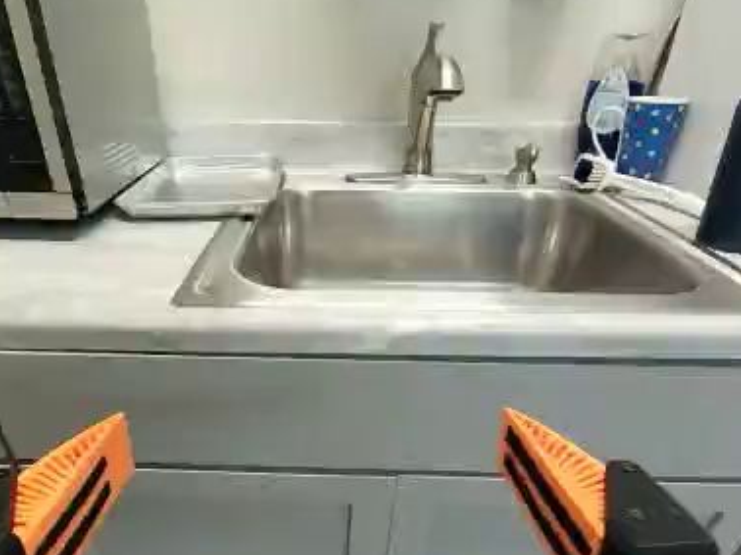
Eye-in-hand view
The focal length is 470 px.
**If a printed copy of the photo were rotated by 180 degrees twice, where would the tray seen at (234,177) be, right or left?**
left

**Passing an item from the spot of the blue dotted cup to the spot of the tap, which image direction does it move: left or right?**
left

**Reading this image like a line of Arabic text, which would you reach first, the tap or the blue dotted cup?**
the blue dotted cup

